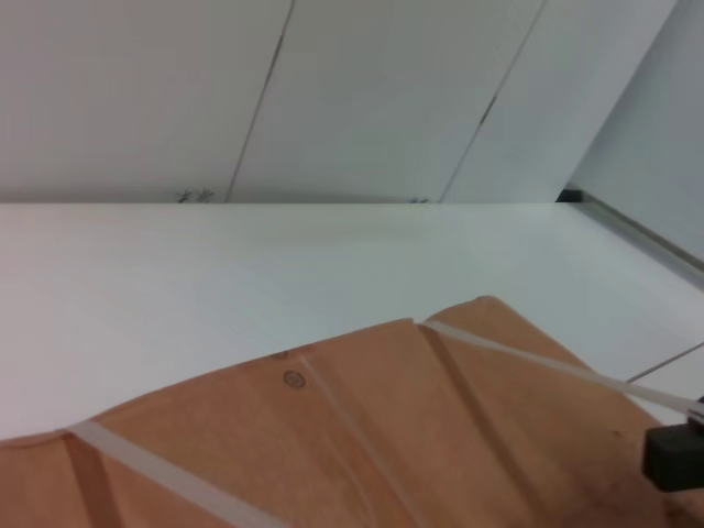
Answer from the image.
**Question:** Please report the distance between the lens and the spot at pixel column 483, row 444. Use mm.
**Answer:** 546 millimetres

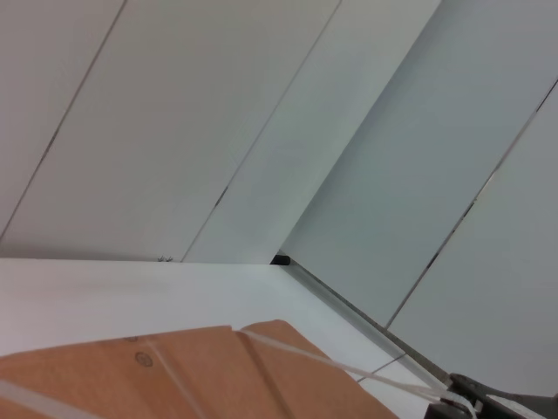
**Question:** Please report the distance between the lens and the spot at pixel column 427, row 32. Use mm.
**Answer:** 1268 millimetres

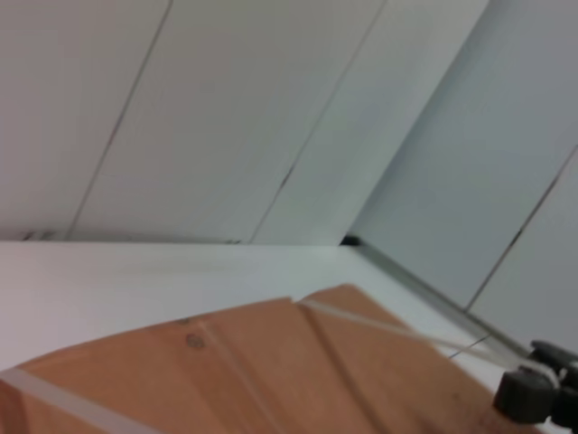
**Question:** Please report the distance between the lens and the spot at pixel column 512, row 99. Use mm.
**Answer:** 1196 millimetres

